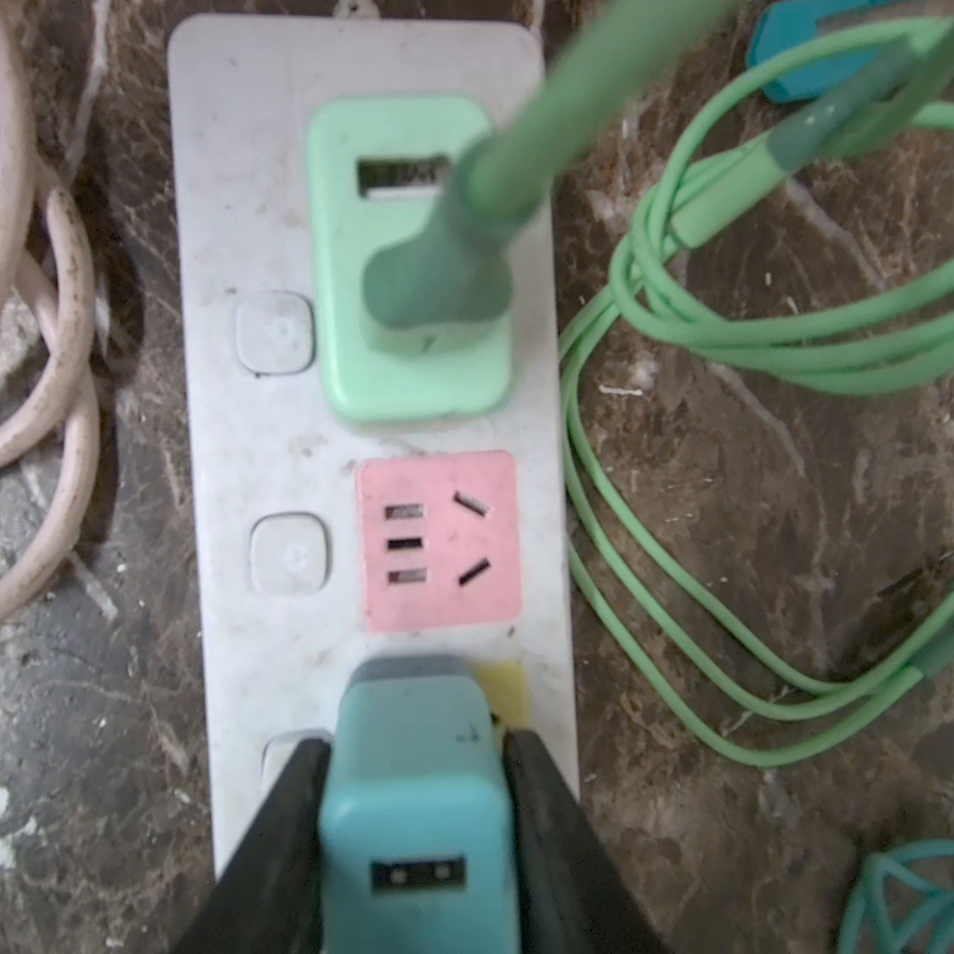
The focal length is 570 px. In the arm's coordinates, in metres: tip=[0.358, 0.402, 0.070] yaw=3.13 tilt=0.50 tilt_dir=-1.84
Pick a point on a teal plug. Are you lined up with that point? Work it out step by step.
Teal plug: pixel (414, 816)
Spot straight below the gripper: (410, 765)
Offset right in the image ≈ -0.003 m
Offset up in the image ≈ 0.004 m
Image right, in the arm's axes = (cos(yaw), sin(yaw)) = (cos(3.13), sin(3.13)) = (-1.000, 0.012)
Image up, in the arm's axes = (-sin(yaw), cos(yaw)) = (-0.012, -1.000)
Move = offset right · image right + offset up · image up = -0.003 · (-1.000, 0.012) + 0.004 · (-0.012, -1.000) = (0.003, -0.004) m
Goal = tip + move = (0.358, 0.402) + (0.003, -0.004) = (0.361, 0.398) m
Distance to move = √(0.003² + (-0.004)²) = 0.005 m
Lined up (within 0.02 m)? 0.005 < 0.02, so yes
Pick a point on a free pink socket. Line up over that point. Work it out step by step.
Free pink socket: pixel (440, 542)
Spot straight below the gripper: (410, 765)
Offset right in the image ≈ 0.009 m
Offset up in the image ≈ 0.030 m
Image right, in the arm's axes = (cos(yaw), sin(yaw)) = (cos(3.13), sin(3.13)) = (-1.000, 0.012)
Image up, in the arm's axes = (-sin(yaw), cos(yaw)) = (-0.012, -1.000)
Move = offset right · image right + offset up · image up = 0.009 · (-1.000, 0.012) + 0.030 · (-0.012, -1.000) = (-0.009, -0.030) m
Goal = tip + move = (0.358, 0.402) + (-0.009, -0.030) = (0.349, 0.372) m
Distance to move = √((-0.009)² + (-0.030)²) = 0.031 m
Lined up already (within 0.02 m)? 0.031 ≥ 0.02, so no
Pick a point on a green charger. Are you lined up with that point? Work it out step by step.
Green charger: pixel (397, 357)
Spot straight below the gripper: (410, 765)
Offset right in the image ≈ -0.006 m
Offset up in the image ≈ 0.059 m
Image right, in the arm's axes = (cos(yaw), sin(yaw)) = (cos(3.13), sin(3.13)) = (-1.000, 0.012)
Image up, in the arm's axes = (-sin(yaw), cos(yaw)) = (-0.012, -1.000)
Move = offset right · image right + offset up · image up = -0.006 · (-1.000, 0.012) + 0.059 · (-0.012, -1.000) = (0.005, -0.059) m
Goal = tip + move = (0.358, 0.402) + (0.005, -0.059) = (0.363, 0.343) m
Distance to move = √(0.005² + (-0.059)²) = 0.059 m
Lined up (within 0.02 m)? 0.059 ≥ 0.02, so no
